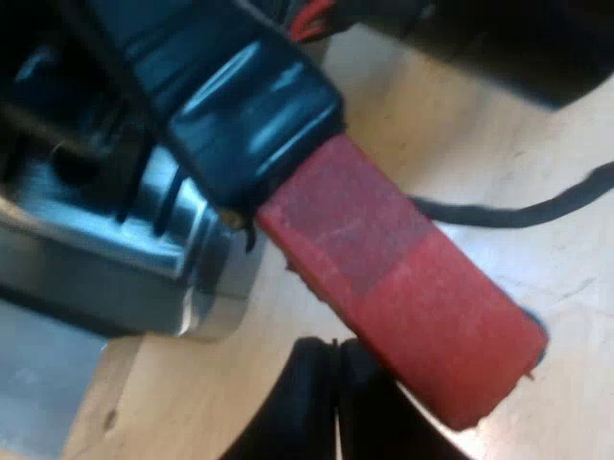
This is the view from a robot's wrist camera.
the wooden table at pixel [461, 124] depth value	29.4 centimeters
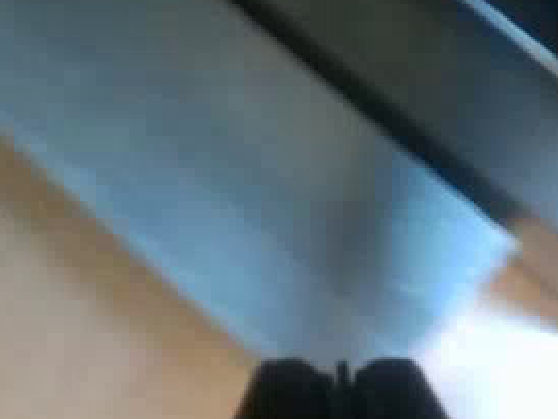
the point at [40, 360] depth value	28.7 centimeters
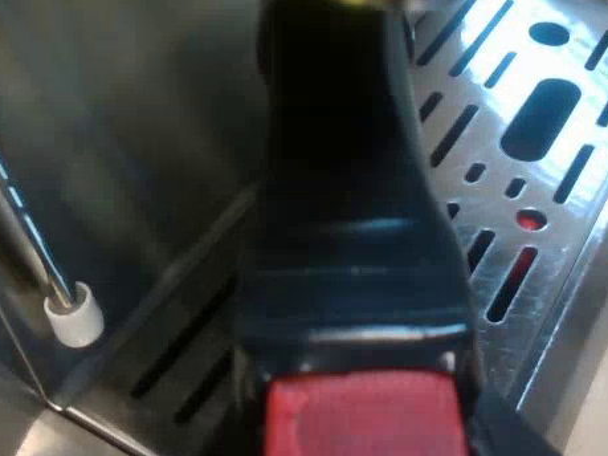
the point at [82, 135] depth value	20.6 centimeters
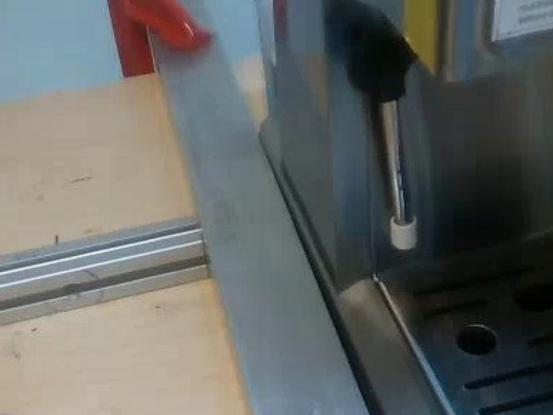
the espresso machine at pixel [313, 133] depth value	42.7 centimeters
